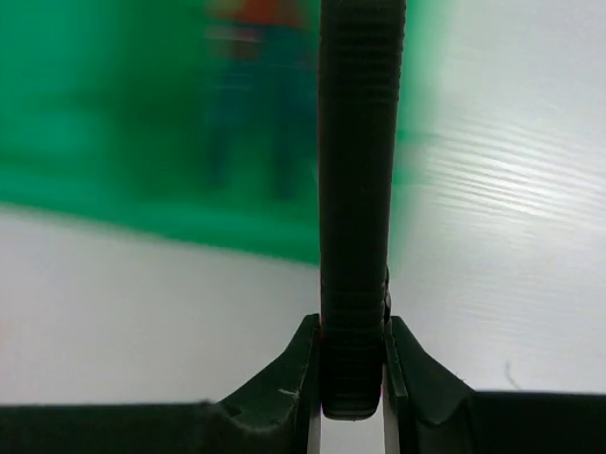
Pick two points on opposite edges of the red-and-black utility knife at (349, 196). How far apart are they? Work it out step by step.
Physical size ≈ 1.5 cm
Endpoints: (319, 195), (390, 198)
Size in pixels = √((390 − 319)² + (198 − 195)²) = 71 px
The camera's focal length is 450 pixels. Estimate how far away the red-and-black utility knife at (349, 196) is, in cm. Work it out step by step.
Depth = focal length × physical size / size in pixels = 450 × 1.5 / 71 = 9.5 cm
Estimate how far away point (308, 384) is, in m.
0.097
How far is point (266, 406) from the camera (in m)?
0.078
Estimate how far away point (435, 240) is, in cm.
22.5
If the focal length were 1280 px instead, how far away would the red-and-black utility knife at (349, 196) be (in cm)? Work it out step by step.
Depth = focal length × physical size / size in pixels = 1280 × 1.5 / 71 = 27.0 cm
